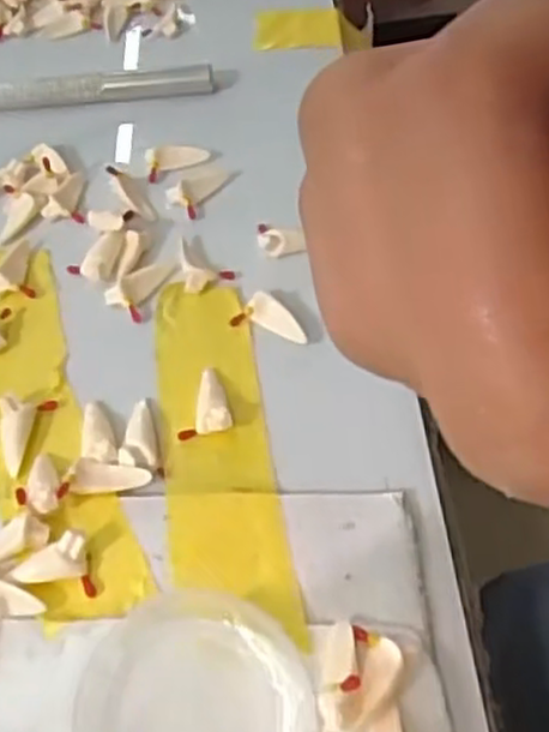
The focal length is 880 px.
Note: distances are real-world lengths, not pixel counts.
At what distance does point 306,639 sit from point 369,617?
1.1cm

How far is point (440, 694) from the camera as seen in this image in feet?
0.469

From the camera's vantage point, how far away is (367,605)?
0.151 m

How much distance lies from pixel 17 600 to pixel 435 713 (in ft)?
0.221

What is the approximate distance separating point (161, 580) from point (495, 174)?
104mm

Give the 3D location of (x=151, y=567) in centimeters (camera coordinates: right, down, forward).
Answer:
(-2.1, 3.3, 15.6)

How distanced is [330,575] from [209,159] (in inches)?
4.31

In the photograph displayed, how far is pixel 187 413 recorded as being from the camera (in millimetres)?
176

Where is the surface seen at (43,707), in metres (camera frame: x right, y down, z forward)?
(-0.035, 0.050, 0.140)

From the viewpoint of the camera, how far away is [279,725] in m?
0.106

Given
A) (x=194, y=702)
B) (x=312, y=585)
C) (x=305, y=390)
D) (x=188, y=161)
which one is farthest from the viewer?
(x=188, y=161)

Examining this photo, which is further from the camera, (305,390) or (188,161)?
(188,161)

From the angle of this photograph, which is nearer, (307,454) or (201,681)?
(201,681)

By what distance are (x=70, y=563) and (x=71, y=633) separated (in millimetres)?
11

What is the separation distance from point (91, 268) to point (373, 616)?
0.094m

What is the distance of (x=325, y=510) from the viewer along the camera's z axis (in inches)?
6.36

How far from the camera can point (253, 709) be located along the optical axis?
0.353ft

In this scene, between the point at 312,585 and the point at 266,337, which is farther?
the point at 266,337

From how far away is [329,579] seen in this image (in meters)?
0.154

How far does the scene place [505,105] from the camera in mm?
72

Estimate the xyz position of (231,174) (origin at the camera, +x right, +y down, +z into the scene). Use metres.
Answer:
(-0.011, -0.048, 0.215)

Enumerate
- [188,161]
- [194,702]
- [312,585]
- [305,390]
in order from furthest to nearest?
1. [188,161]
2. [305,390]
3. [312,585]
4. [194,702]

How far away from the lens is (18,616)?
151 millimetres
